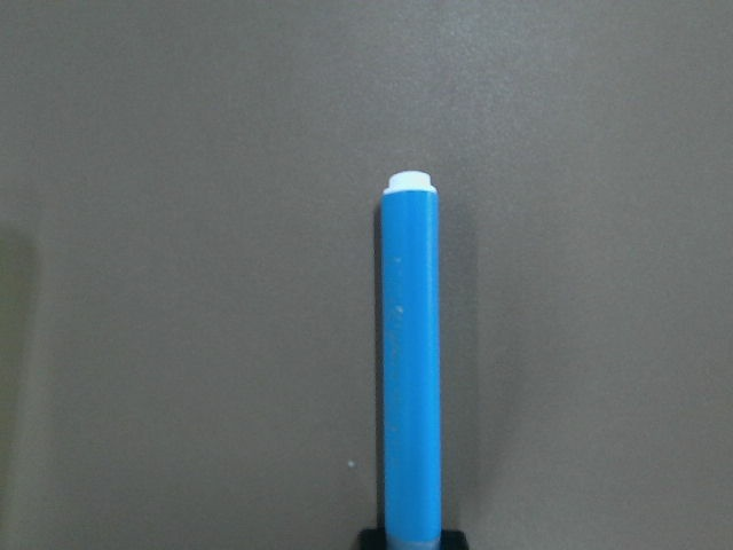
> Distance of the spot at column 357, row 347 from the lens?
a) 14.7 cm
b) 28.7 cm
a) 14.7 cm
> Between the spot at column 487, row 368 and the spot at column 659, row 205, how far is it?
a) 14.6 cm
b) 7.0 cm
b) 7.0 cm
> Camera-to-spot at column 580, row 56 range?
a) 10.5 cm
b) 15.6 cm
b) 15.6 cm
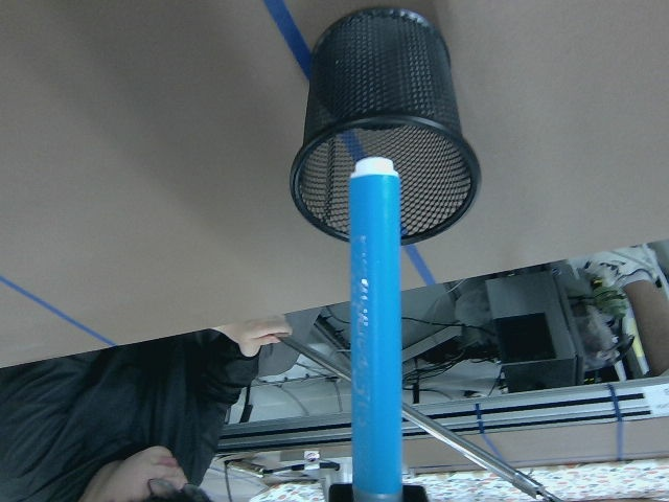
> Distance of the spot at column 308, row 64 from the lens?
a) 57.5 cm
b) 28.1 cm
b) 28.1 cm
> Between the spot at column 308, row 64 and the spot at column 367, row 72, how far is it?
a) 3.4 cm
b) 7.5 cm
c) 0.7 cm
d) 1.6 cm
b) 7.5 cm
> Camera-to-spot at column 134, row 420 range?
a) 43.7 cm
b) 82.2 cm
b) 82.2 cm
